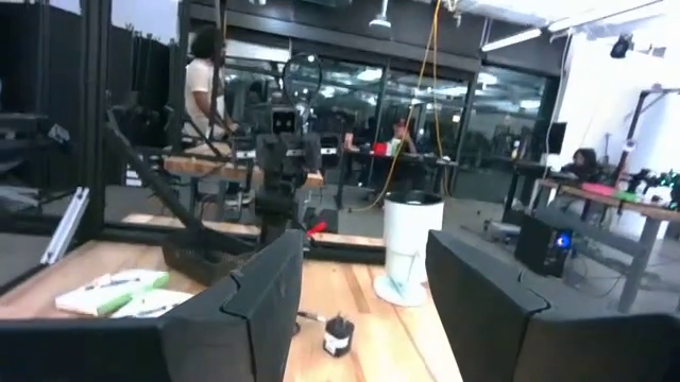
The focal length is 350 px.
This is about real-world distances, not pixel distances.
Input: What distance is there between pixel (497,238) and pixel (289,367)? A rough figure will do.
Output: Straight line: 3.9 m.
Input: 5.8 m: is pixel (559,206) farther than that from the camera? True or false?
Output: false
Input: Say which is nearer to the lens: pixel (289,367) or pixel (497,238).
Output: The closer one is pixel (289,367).
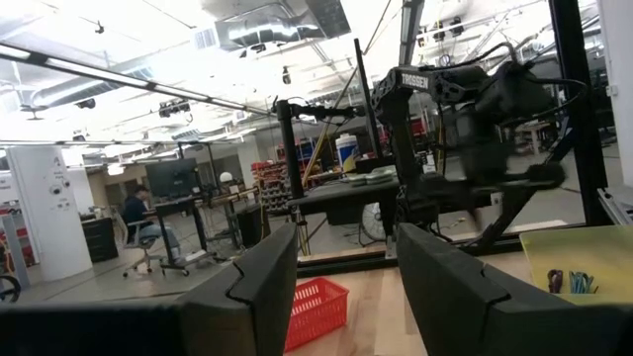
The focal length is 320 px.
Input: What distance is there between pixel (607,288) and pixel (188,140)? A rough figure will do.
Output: Straight line: 4.8 m.
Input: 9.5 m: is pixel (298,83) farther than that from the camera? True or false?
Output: false
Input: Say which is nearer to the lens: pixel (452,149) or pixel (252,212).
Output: The closer one is pixel (452,149).
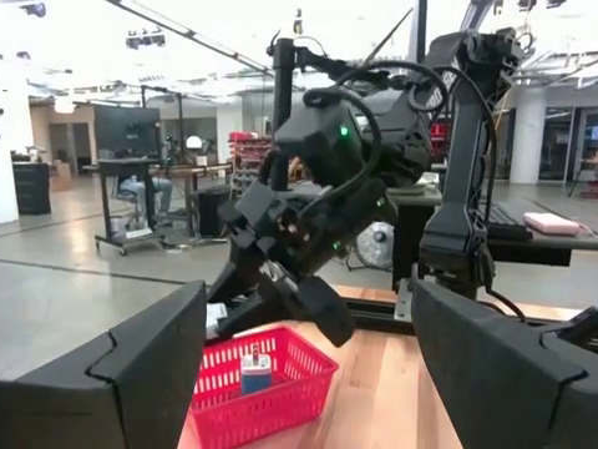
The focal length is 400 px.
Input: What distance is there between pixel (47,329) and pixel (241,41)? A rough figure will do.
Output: Straight line: 3.6 m.
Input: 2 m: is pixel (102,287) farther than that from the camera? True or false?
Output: true
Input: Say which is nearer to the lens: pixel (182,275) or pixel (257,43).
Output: The closer one is pixel (182,275).
